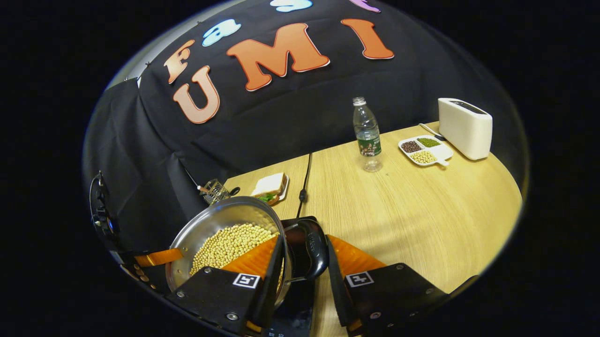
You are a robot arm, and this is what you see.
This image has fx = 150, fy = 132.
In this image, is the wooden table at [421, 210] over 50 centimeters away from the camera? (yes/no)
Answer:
No.
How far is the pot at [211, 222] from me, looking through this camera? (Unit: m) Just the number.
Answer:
0.230
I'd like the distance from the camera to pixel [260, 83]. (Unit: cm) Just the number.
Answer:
49.3
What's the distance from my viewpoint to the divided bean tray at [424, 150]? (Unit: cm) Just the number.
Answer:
33.3
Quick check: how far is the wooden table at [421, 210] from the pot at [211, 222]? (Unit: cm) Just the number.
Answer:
41.9
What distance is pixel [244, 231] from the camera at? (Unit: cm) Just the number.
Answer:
20.8
